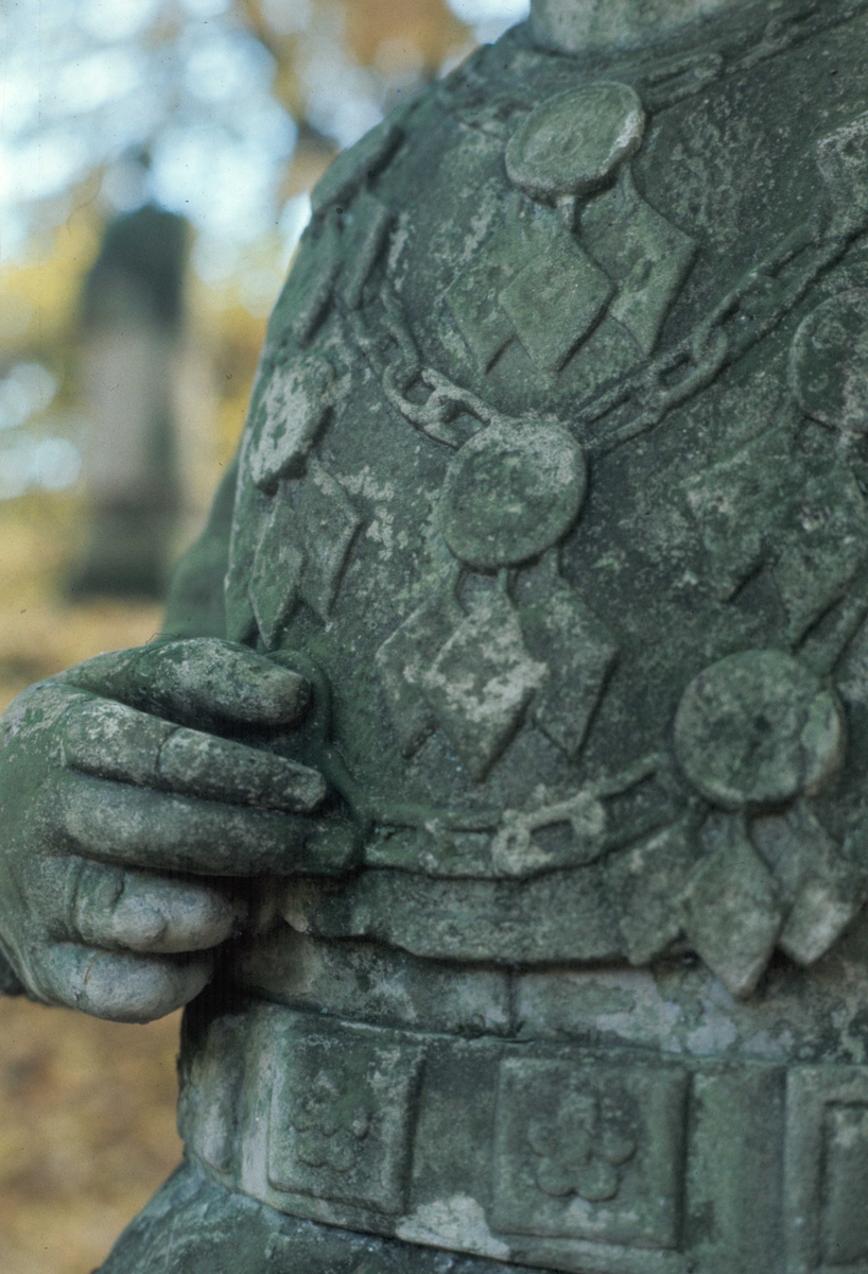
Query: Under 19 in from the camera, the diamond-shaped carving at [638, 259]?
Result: no
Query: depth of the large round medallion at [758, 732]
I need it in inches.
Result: Depth: 33.6 in.
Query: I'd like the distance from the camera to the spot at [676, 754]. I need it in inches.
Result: I'd say 34.2 in.
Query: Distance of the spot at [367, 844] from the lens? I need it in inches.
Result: About 36.4 in from the camera.
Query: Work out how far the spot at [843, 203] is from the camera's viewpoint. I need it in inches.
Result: Looks like 35.6 in.
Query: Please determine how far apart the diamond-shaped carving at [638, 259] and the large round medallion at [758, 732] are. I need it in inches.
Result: Estimated: 9.9 in.
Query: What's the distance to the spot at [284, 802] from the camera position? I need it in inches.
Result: 35.8 in from the camera.
